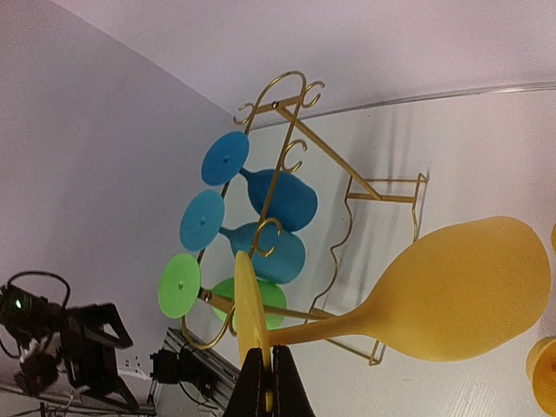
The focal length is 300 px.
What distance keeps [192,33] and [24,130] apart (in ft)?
1.67

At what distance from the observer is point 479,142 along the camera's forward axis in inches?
17.93

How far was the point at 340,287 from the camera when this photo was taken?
0.56 meters

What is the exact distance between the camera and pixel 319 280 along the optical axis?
0.61 m

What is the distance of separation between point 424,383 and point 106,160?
0.89 metres

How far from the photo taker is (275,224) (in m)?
0.41

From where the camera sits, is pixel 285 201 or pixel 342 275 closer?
pixel 285 201

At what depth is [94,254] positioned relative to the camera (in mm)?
723

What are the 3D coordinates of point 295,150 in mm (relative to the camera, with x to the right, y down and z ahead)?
(66, -164, 828)

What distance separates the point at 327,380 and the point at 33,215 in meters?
0.80

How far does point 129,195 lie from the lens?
78.9 centimetres

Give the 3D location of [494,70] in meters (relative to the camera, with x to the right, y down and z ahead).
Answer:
(0.438, -0.272, 0.431)

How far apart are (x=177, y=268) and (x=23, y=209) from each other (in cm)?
59.3

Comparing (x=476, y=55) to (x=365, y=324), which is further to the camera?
(x=476, y=55)

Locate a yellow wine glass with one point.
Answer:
(464, 291)

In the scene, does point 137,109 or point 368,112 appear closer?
point 368,112

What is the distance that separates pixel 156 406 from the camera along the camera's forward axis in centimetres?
80.8

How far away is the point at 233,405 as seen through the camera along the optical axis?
2.42 inches
